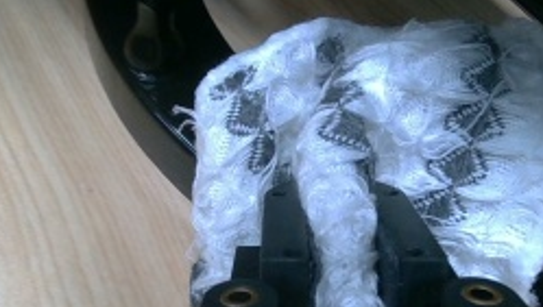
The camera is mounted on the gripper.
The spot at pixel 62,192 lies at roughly 5.0 in from the camera.
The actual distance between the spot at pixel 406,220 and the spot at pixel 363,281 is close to 0.5 in.
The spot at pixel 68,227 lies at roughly 4.8 in from the camera.
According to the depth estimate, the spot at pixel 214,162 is 3.8 in from the camera.
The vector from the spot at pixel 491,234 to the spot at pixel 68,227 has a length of 4.0 in.
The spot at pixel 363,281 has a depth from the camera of 3.1 in.
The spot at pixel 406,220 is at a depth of 3.2 in.
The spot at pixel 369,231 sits 3.3 in from the camera.
